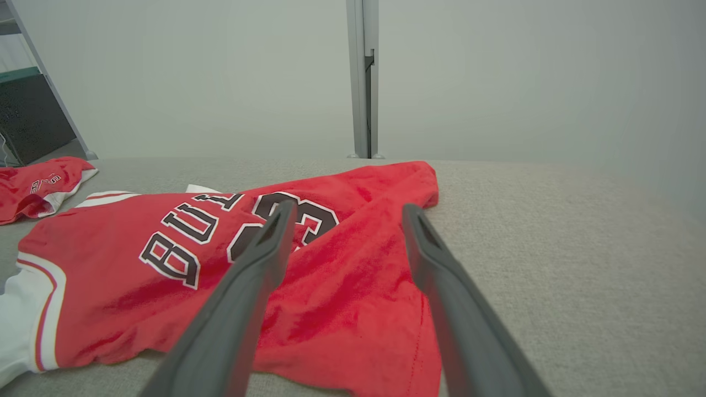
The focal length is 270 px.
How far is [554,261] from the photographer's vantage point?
0.745 ft

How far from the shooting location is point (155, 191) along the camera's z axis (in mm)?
365

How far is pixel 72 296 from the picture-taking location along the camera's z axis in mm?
192

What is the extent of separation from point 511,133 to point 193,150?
898mm

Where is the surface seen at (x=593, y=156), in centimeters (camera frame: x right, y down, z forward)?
(57.6, -9.4, 61.9)

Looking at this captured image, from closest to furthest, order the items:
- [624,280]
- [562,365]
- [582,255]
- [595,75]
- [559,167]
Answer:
[562,365] → [624,280] → [582,255] → [559,167] → [595,75]

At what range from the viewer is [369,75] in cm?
64.0

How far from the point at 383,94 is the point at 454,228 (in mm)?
466

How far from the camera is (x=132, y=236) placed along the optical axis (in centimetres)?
21.9

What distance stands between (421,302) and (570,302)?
111 millimetres

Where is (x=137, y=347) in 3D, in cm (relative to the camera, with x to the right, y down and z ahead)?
(-14.1, 10.0, 17.0)

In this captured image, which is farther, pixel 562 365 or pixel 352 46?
pixel 352 46

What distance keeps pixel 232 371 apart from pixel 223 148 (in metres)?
0.856

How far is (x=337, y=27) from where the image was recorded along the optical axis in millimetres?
588

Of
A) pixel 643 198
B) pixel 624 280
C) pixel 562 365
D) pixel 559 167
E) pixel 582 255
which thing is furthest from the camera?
pixel 559 167

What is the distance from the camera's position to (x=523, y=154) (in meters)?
0.650

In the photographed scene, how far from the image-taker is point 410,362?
0.159 metres

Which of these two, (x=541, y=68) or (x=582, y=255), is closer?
(x=582, y=255)

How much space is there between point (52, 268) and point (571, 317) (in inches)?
16.21

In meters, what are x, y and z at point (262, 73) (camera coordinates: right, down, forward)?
(-0.221, -0.308, 0.668)

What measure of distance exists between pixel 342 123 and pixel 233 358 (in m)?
0.682

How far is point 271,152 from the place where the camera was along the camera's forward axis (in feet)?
2.570

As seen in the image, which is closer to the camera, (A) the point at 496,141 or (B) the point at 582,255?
(B) the point at 582,255
